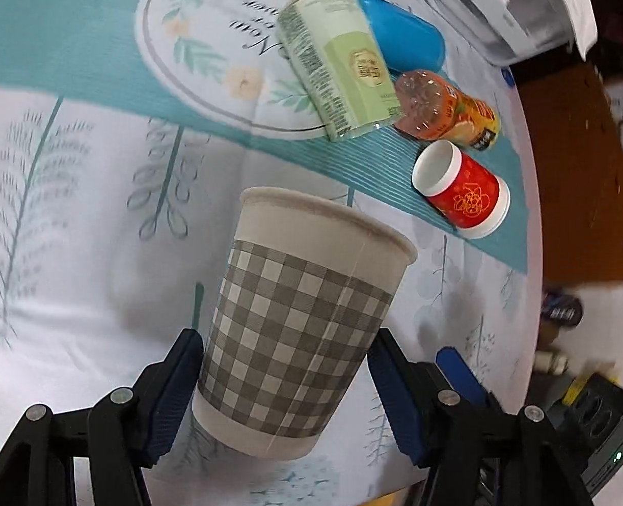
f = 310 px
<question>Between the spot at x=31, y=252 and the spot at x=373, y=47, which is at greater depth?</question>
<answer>the spot at x=373, y=47</answer>
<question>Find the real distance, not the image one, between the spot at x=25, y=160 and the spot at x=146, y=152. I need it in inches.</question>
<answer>3 in</answer>
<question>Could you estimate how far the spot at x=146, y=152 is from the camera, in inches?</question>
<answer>6 in</answer>
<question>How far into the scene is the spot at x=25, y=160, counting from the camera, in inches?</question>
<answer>4 in</answer>
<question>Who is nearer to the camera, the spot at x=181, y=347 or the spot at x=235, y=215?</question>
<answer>the spot at x=181, y=347</answer>
